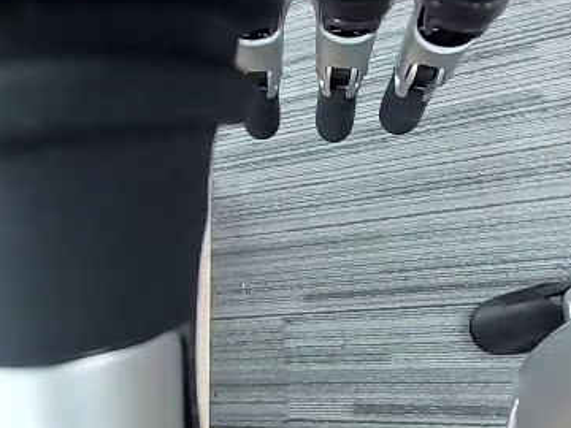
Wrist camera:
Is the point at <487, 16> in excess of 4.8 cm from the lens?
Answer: Yes.
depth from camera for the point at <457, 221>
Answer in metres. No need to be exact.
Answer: 0.59 m.
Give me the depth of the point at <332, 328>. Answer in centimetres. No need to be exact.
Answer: 62 cm.
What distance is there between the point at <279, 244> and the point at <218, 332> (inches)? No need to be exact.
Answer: 6 in.
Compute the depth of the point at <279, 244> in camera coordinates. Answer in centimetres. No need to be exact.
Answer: 67 cm.
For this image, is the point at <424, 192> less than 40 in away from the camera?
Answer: Yes.
